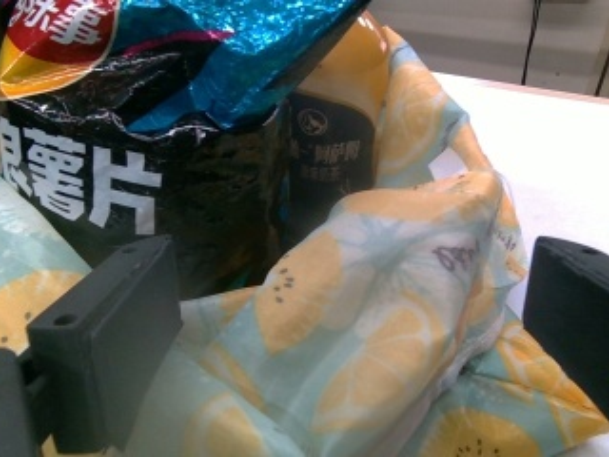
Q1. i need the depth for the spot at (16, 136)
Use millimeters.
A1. roughly 116 mm

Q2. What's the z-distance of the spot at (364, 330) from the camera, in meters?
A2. roughly 0.09 m

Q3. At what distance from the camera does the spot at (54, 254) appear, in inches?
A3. roughly 4 in

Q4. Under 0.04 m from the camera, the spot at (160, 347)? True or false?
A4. false

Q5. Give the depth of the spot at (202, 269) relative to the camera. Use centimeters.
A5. roughly 12 cm

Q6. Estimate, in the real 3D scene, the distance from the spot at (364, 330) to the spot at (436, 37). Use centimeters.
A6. roughly 163 cm

